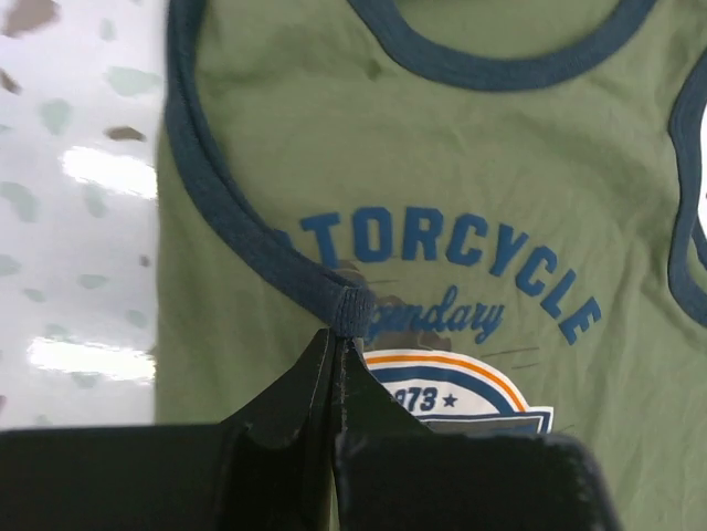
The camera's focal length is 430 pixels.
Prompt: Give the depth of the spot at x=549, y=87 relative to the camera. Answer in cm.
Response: 21.6 cm

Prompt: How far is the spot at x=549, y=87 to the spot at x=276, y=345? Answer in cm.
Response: 18.6 cm

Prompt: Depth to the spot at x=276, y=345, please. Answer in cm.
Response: 19.9 cm

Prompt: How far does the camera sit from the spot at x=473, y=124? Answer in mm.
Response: 211 mm

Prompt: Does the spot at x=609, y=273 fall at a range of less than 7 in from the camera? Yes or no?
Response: No

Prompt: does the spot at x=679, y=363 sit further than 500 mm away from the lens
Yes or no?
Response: No

